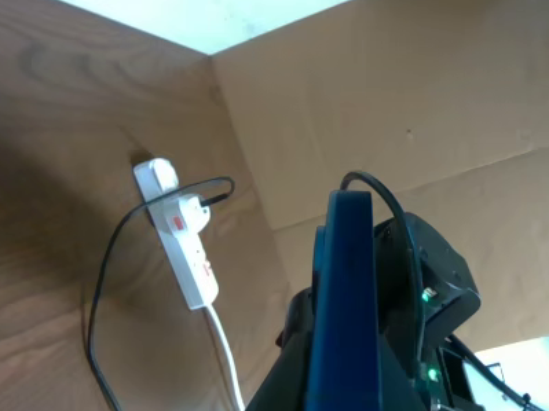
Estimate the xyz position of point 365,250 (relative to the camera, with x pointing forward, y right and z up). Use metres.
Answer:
(0.088, 0.018, -0.009)

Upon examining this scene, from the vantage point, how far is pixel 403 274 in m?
0.225

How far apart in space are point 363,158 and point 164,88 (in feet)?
1.385

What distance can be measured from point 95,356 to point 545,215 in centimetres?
84.0

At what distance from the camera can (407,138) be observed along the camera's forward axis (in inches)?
35.83

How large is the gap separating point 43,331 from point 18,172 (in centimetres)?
14.4

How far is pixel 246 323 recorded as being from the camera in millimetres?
786

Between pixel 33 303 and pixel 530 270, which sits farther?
pixel 530 270

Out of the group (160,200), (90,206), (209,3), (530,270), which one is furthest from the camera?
(530,270)

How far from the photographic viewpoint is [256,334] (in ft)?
2.654

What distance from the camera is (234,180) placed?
3.055 feet

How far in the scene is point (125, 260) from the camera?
541mm

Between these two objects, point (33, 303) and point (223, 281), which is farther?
point (223, 281)

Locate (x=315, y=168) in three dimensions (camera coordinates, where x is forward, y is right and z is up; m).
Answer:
(0.985, 0.093, 0.082)

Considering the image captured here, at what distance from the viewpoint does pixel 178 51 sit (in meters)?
0.864

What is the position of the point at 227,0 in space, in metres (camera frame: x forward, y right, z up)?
(0.742, -0.074, 0.334)

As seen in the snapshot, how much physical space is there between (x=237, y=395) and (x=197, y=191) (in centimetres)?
32.2

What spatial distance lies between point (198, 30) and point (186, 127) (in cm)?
19.0

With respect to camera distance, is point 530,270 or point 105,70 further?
point 530,270

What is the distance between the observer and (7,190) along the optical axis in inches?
16.68

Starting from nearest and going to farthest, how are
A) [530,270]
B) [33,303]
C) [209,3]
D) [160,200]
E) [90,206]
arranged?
[33,303] < [90,206] < [160,200] < [209,3] < [530,270]

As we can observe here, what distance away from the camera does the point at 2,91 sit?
0.451 meters

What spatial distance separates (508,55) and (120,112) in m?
0.708
